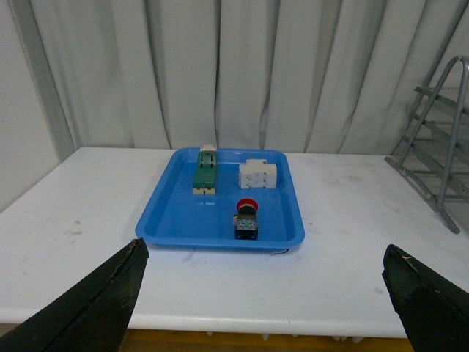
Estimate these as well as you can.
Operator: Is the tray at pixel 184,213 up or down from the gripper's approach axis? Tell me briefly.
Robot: Move down.
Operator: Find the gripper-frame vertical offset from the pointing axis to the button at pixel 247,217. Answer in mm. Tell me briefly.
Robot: You'd move 223 mm down.
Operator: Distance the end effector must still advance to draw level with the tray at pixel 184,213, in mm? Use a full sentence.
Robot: Measured along the approach axis, the fingertips are short of the tray at pixel 184,213 by 359 mm.
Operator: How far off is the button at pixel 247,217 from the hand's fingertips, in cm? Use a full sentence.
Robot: The straight-line distance between the gripper tips and the button at pixel 247,217 is 38.0 cm.
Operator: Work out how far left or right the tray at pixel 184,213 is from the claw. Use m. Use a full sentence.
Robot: Laterally, the tray at pixel 184,213 lies away from the gripper tips by 0.100 m left.
